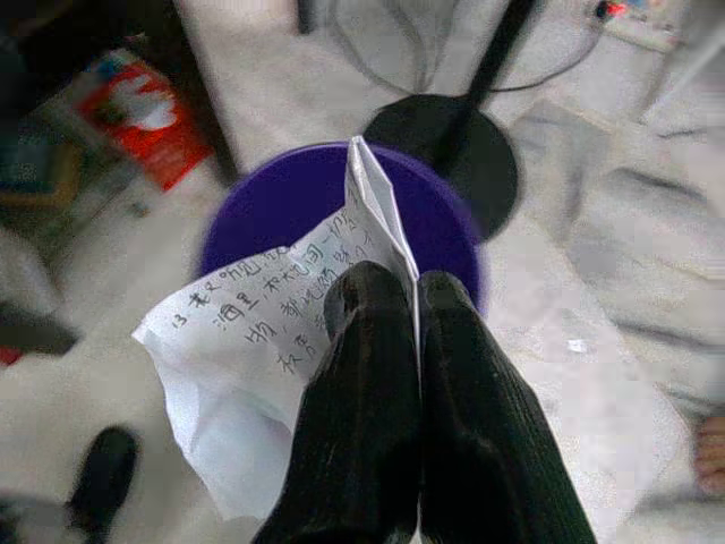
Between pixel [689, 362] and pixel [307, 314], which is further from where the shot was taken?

Pixel [689, 362].

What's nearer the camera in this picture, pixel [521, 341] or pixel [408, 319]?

Pixel [408, 319].

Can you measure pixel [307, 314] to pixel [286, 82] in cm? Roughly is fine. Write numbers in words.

Eighty centimetres.

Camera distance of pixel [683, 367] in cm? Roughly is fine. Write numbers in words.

Seventy-six centimetres.

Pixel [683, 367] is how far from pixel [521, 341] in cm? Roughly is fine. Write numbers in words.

Twenty-eight centimetres.

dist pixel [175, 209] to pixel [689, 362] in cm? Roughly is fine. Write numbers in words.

Eighty-nine centimetres.

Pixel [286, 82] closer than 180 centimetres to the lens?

Yes.

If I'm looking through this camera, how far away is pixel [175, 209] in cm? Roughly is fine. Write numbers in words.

Seventy-six centimetres.

